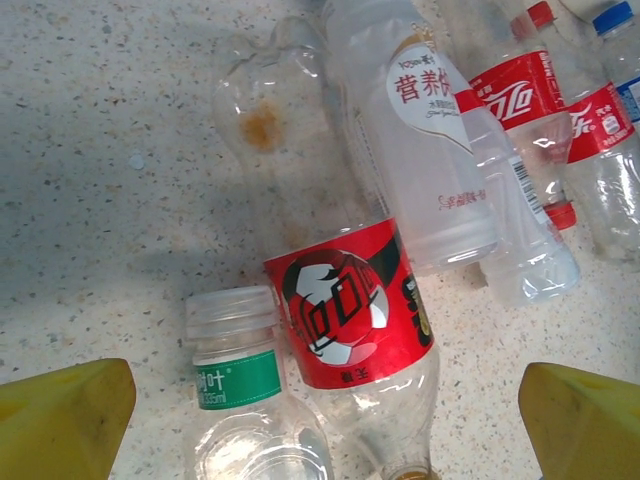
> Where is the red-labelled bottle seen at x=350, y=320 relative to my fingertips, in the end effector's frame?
right: 0.4 in / down: 1.3 in / forward: 2.6 in
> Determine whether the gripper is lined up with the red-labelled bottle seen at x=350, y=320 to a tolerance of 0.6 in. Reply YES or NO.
NO
